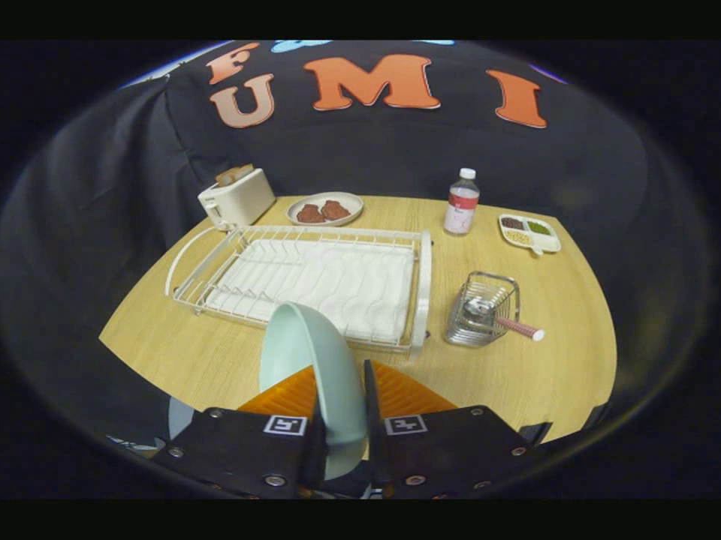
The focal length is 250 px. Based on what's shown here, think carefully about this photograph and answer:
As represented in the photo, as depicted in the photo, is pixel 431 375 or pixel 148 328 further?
pixel 148 328

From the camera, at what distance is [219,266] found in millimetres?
474

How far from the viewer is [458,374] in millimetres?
301

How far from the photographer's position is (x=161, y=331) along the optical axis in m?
0.36

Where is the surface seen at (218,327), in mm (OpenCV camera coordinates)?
(-250, 116, 373)

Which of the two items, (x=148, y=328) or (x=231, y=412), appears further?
(x=148, y=328)

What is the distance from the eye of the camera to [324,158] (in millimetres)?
647

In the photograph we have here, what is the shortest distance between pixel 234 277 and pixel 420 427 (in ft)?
1.55

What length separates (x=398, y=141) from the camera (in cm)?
57.7

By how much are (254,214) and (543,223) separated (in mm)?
771

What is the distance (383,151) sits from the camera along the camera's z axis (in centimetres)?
60.6

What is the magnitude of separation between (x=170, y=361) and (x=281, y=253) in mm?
337

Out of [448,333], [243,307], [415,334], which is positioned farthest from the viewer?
[243,307]

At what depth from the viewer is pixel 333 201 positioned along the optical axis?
24.39 inches

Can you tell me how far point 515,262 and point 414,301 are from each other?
256mm

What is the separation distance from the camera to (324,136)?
0.59 meters

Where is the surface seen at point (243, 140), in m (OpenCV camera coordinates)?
(-0.366, -0.491, 0.628)

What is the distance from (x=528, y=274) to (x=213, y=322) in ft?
2.04

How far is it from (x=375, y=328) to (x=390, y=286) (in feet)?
0.30

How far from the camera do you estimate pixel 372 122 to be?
0.55 meters

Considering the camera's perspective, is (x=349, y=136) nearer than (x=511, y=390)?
No

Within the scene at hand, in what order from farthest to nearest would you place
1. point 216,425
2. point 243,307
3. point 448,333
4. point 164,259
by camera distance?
point 164,259 > point 243,307 > point 448,333 > point 216,425

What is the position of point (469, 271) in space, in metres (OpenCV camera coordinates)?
(0.207, 0.002, 0.433)
